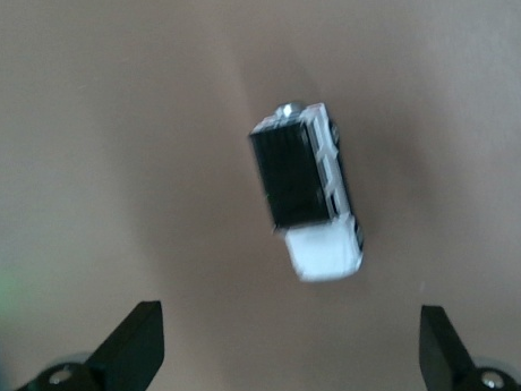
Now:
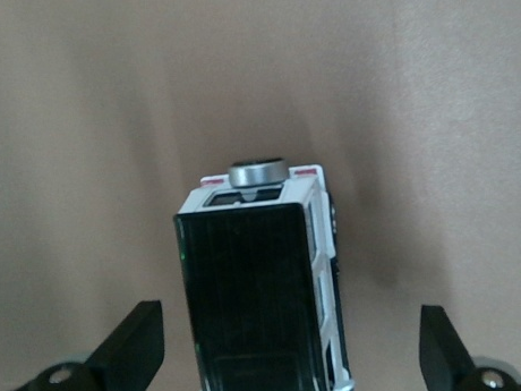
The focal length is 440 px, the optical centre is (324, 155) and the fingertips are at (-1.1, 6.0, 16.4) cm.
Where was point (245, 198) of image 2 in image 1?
[281, 122]
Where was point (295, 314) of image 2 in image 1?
[309, 174]
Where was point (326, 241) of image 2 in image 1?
[327, 142]
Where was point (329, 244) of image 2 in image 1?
[329, 143]
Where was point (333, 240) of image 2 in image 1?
[334, 143]
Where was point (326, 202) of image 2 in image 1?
[329, 122]
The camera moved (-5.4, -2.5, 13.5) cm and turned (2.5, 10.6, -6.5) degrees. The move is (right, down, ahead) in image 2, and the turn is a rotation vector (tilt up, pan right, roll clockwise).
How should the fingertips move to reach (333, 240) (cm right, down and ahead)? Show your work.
Same point in image 1: (334, 143)
Lens distortion: small
Corrected for the turn = (334, 143) rotated by (-2.5, -10.6, 6.5) degrees = (252, 159)
Parallax in x = 252 - 333 = -81 px
Pixels from centre = 252 - 324 = -72 px
Depth = (focal length * move right - pixels from centre * move ahead) / parallax = (440 * (-5.4) - (-72) * 13.5) / (-81) = (-2376 - (-972)) / (-81) = -1404 / (-81) = 17.3 cm
Right of the camera = (x - centre x) * depth / focal length = (333 - 324) * 17.3 / 440 = 0.4 cm
Down from the camera = (y - centre y) * depth / focal length = (240 - 155) * 17.3 / 440 = 3.3 cm
Offset = (right, down, depth) - fingertips = (0.4, 3.3, 17.3) - (-1.1, 6.0, 16.4) = (1.5, -2.7, 0.9) cm
Between the fingers? no
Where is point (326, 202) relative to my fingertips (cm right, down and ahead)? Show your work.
Same point in image 1: (329, 122)
Lens distortion: small
Corrected for the turn = (329, 122) rotated by (-2.5, -10.6, 6.5) degrees = (250, 137)
Parallax in x = 250 - 326 = -76 px
Pixels from centre = 250 - 324 = -74 px
Depth = (focal length * move right - pixels from centre * move ahead) / parallax = (440 * (-5.4) - (-74) * 13.5) / (-76) = (-2376 - (-999)) / (-76) = -1377 / (-76) = 18.1 cm
Right of the camera = (x - centre x) * depth / focal length = (326 - 324) * 18.1 / 440 = 0.1 cm
Down from the camera = (y - centre y) * depth / focal length = (202 - 155) * 18.1 / 440 = 1.9 cm
Offset = (right, down, depth) - fingertips = (0.1, 1.9, 18.1) - (-1.1, 6.0, 16.4) = (1.2, -4.1, 1.7) cm
Between the fingers? no
